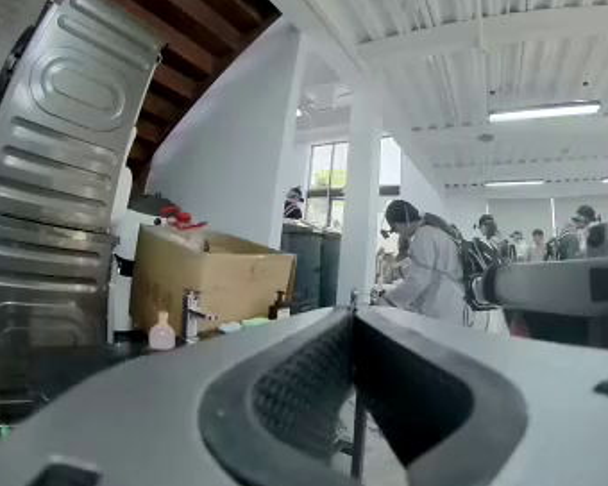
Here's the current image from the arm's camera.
I want the one farther from the camera, pixel (532,156) or pixel (428,29).
Pixel (532,156)

Which of the two, pixel (337,38) or pixel (363,168), is further from the camera?
Pixel (363,168)

Is pixel (236,38) or pixel (113,211) the nearer one?
Pixel (113,211)

In the actual world, pixel (363,168) is how far from pixel (236,38)?
4.7 feet

What is the distance between the camera and pixel (510,124)?
8.5 feet

